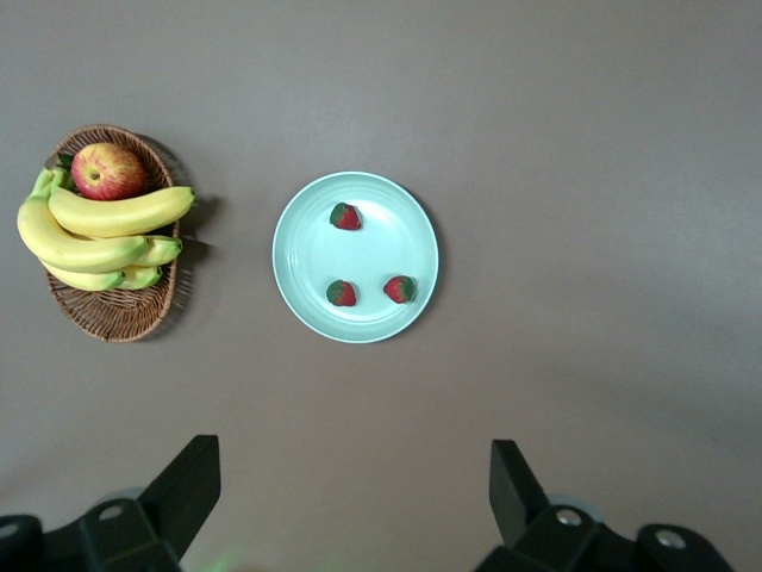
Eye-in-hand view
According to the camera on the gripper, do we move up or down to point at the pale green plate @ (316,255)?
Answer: Up.
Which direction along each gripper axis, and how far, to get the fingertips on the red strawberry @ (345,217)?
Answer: 3.4 cm left, 11.3 cm up and 36.5 cm forward from the fingertips.
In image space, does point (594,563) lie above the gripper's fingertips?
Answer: No.
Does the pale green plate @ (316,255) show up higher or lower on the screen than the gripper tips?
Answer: The pale green plate @ (316,255) is higher in the photo.
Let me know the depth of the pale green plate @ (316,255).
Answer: I'd estimate 56.2 cm.
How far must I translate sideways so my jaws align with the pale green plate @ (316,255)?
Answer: 7.4 cm left to line up with the pale green plate @ (316,255).
